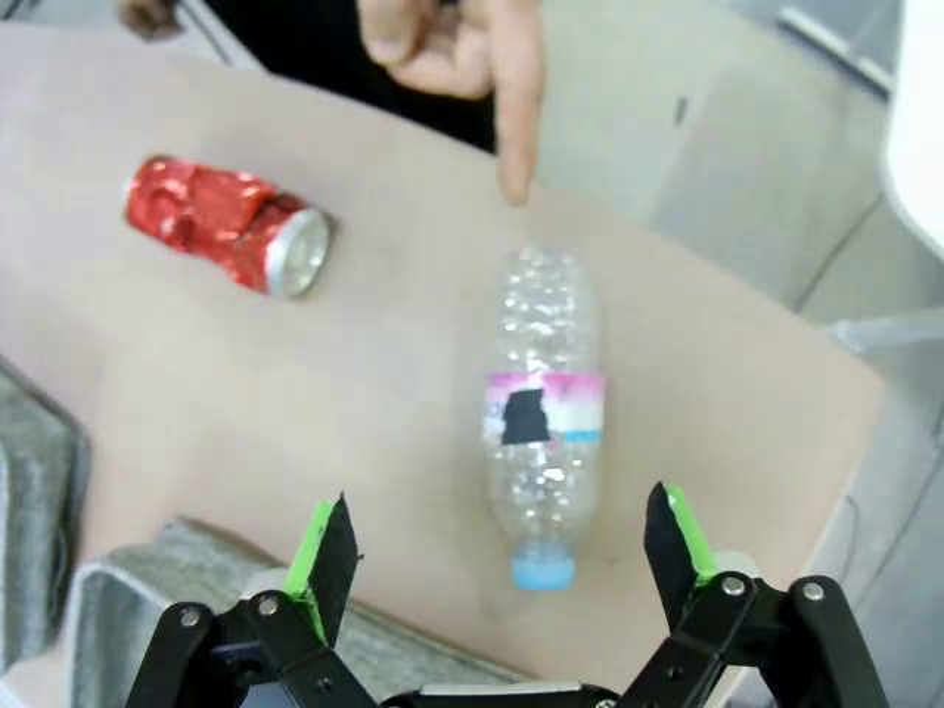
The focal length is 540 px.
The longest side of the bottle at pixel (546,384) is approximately eighteen centimetres.
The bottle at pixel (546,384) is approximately six centimetres in width.
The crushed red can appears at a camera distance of twenty-six centimetres.
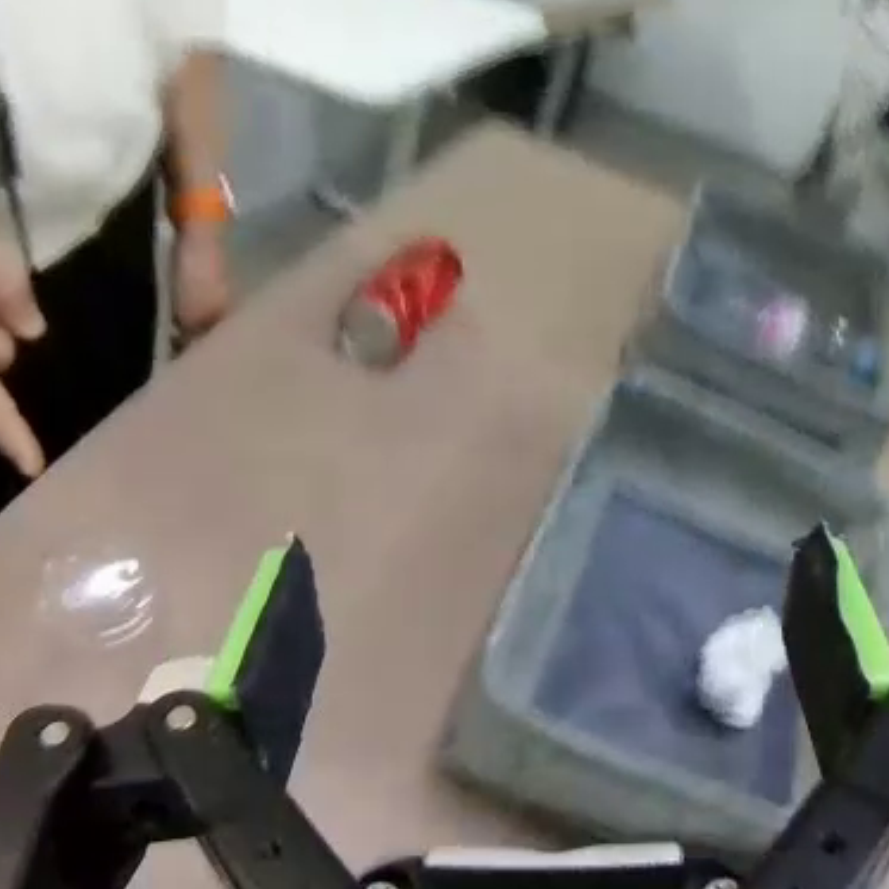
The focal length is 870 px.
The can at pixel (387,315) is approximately six centimetres in width.
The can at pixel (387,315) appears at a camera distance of sixty-one centimetres.
